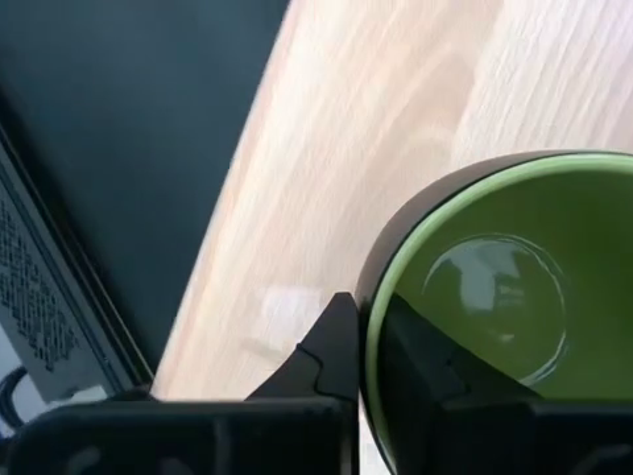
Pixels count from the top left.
Seen from the camera, of the spot at (603, 110) and the spot at (623, 252) the further one is the spot at (603, 110).
Seen from the camera, of the spot at (451, 325) and the spot at (615, 53) the further one is the spot at (615, 53).
Seen from the camera, of the spot at (103, 331) and the spot at (599, 234) the further one is the spot at (103, 331).
A string stretched from the spot at (103, 331) to the spot at (623, 252) would measure 28.4 centimetres.
The distance between the lens and the spot at (339, 329) is 8.2 centimetres.
The estimated distance from the spot at (599, 234) to the spot at (603, 110) is 11.1 centimetres.
From the spot at (451, 325) to the spot at (615, 53) it is 15.7 centimetres.
